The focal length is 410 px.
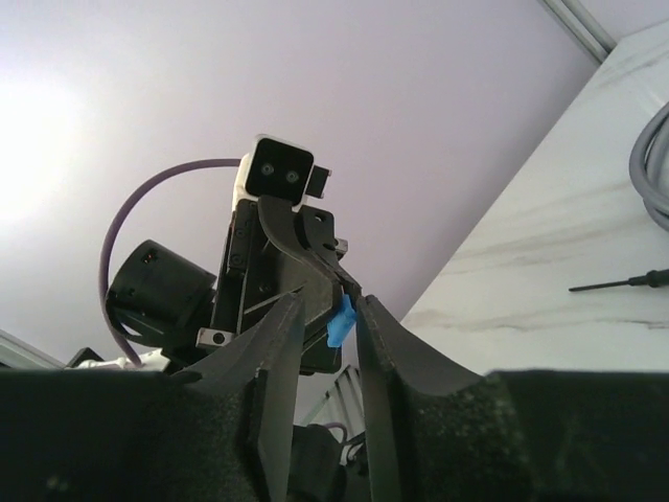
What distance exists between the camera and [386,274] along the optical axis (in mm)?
753

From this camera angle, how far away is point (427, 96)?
0.694 m

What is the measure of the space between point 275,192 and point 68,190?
21.16 inches

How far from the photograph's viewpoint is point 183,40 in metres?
0.629

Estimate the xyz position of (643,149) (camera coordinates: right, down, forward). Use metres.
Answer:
(0.343, -0.117, 0.455)

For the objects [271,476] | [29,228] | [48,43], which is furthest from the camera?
[29,228]

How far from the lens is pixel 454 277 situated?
2.222ft

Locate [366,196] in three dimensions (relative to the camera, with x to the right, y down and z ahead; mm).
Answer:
(50, -100, 717)

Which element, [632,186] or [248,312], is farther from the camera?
[632,186]

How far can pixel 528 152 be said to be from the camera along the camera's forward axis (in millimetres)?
742

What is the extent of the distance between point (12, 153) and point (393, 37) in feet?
2.068

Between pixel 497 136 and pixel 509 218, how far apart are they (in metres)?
0.173

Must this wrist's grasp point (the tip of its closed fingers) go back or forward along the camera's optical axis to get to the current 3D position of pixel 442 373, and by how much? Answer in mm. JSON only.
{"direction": "back", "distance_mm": 72}

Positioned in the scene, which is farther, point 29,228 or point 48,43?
point 29,228

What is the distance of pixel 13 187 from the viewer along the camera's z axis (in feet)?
2.104

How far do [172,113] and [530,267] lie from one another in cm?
57.7

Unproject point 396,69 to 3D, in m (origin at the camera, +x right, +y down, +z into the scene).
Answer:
(0.098, -0.305, 0.679)

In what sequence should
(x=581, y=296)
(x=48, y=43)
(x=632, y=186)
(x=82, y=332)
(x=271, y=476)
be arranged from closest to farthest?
(x=271, y=476) → (x=581, y=296) → (x=632, y=186) → (x=48, y=43) → (x=82, y=332)

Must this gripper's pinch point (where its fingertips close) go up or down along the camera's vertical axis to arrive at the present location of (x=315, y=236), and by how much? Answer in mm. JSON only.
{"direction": "up", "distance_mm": 28}

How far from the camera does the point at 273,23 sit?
640mm

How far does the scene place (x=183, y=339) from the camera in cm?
29.6

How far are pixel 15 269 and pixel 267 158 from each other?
62.8 centimetres

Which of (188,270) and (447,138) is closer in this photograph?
(188,270)

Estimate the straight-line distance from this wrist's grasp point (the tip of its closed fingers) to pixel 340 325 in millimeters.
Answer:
13

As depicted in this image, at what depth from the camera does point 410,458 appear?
2.29 inches

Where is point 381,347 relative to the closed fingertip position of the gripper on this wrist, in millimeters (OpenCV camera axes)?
(15, 3, -56)

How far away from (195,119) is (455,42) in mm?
447
